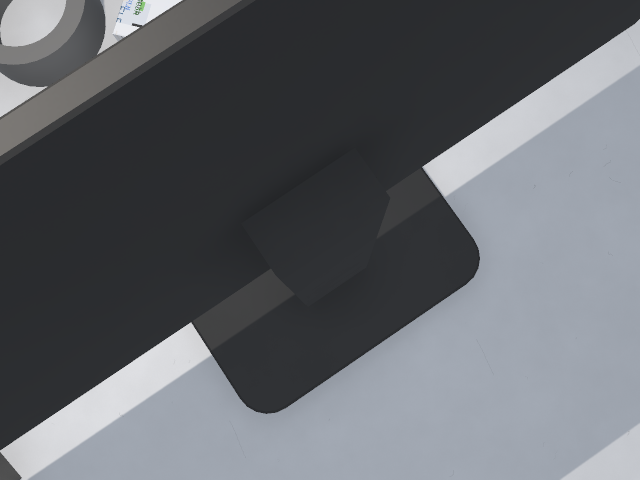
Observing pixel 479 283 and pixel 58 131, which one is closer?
pixel 58 131

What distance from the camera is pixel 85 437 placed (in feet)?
1.778

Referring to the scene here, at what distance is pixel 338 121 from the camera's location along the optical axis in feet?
0.782

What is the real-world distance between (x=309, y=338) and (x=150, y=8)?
280 mm

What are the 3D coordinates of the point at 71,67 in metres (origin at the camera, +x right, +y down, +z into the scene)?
(-0.203, -0.141, 0.569)

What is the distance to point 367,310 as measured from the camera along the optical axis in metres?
0.539

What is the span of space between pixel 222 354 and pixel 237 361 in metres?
0.013

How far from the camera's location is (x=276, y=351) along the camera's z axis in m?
0.537

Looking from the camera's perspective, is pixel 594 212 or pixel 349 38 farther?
pixel 594 212

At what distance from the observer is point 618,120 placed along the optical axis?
565mm

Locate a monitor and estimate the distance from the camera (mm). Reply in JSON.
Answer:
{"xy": [265, 157], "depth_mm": 224}

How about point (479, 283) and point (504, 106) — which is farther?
point (479, 283)

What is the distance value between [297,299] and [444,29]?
34.7 centimetres

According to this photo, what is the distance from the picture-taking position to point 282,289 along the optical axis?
21.40 inches

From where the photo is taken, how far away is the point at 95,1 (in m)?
0.569

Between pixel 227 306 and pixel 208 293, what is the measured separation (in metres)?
0.161

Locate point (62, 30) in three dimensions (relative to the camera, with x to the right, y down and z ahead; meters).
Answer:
(-0.199, -0.162, 0.539)

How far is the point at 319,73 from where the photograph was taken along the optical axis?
7.35 inches
